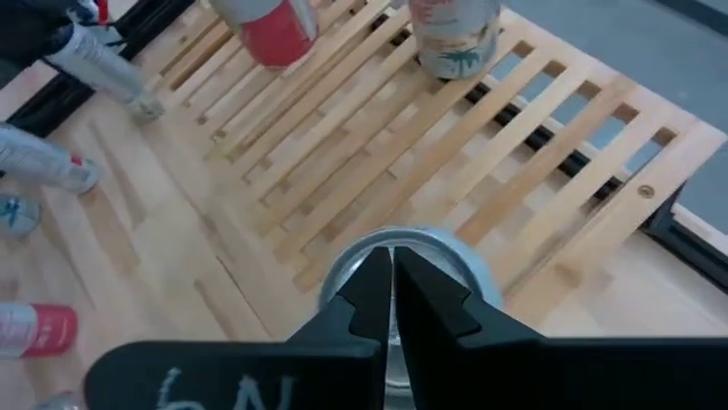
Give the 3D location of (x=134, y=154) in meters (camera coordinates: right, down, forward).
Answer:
(-0.346, -0.073, 0.559)

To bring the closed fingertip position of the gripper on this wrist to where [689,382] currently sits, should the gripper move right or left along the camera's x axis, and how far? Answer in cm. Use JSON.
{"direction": "right", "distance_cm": 2.2}

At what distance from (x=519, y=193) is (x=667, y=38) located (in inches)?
58.53

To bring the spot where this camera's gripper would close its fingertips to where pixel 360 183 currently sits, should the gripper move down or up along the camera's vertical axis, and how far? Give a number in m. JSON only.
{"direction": "up", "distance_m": 0.031}

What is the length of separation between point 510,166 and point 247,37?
0.212 meters

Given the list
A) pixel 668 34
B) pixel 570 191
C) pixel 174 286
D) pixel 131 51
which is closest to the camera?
pixel 570 191

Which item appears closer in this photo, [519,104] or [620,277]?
[519,104]

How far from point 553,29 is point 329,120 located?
142.1 cm

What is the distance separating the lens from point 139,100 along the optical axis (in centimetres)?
53.3

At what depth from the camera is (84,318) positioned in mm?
491

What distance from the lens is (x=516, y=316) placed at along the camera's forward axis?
0.701 feet

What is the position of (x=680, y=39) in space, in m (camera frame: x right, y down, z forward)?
(1.074, -0.547, 1.231)

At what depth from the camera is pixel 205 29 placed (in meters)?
0.356

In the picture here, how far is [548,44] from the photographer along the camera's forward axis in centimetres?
25.9

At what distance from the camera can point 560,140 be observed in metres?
0.236

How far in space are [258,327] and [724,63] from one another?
1.595 meters

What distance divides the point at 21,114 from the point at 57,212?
0.686 ft

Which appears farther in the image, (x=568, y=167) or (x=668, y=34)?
(x=668, y=34)

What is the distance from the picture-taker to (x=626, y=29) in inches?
50.77

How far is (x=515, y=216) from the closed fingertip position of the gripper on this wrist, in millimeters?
154

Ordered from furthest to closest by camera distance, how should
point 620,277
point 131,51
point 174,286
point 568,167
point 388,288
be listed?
point 131,51 → point 174,286 → point 620,277 → point 568,167 → point 388,288

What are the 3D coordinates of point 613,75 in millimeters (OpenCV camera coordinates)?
(165, -83, 240)

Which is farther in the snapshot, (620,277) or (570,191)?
(620,277)

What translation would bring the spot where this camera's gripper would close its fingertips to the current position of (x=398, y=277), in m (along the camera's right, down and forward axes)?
(-0.001, 0.000, -0.018)

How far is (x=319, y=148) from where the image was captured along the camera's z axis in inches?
11.29

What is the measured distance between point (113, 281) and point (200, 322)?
156 millimetres

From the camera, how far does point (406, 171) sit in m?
0.260
